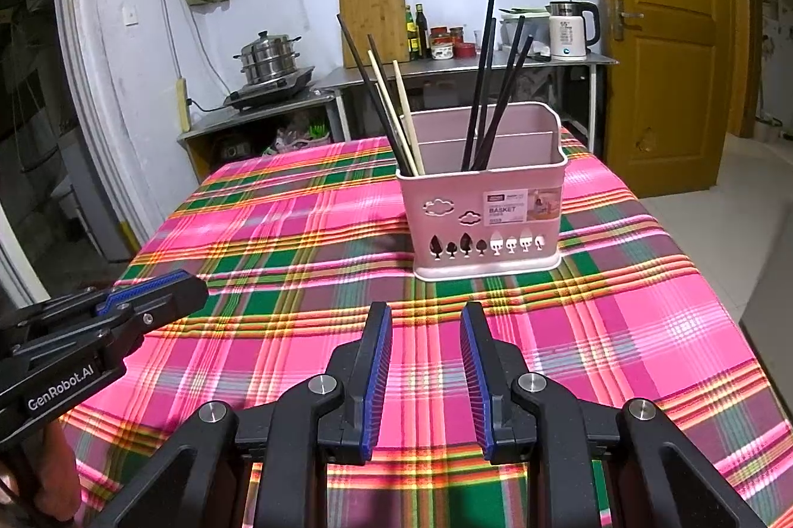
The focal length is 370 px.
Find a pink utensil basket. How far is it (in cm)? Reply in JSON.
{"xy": [496, 219], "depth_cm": 32.1}
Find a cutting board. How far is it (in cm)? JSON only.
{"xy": [370, 2], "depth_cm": 146.7}
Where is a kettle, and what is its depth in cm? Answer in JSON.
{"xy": [568, 29], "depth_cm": 116.3}
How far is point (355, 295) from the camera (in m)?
0.351
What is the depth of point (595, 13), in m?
1.126
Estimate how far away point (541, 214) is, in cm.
31.6
